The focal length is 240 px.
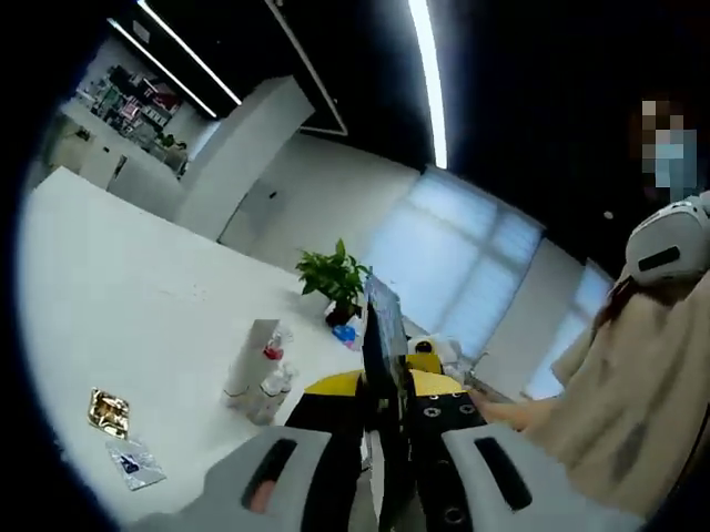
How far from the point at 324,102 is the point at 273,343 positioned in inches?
126.93

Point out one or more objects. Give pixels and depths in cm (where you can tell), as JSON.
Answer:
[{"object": "gold foil packet", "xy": [109, 413]}, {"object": "clear sachet", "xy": [135, 462]}, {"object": "white bench", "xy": [133, 299]}, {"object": "potted plant", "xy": [333, 283], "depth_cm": 102.0}, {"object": "skincare products", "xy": [261, 371], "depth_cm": 32.8}]

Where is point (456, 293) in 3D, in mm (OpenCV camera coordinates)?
(800, 214, 2296)

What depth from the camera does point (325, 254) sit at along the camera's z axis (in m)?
2.629

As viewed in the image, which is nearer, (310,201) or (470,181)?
(470,181)

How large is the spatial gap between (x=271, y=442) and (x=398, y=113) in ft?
9.702

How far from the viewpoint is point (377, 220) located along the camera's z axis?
2609 mm

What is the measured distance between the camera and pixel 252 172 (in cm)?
243.0

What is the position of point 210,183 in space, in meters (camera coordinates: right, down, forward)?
(-1.914, -1.013, 2.027)

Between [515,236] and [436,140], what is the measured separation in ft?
4.417

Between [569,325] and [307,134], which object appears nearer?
[569,325]

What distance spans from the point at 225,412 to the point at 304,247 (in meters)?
2.560

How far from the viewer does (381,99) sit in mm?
2187

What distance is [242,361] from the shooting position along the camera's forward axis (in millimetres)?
282

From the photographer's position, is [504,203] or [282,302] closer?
[282,302]

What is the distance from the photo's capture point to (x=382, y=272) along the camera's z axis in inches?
97.49

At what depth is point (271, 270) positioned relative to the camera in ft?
4.453

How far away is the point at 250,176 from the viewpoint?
8.043 ft
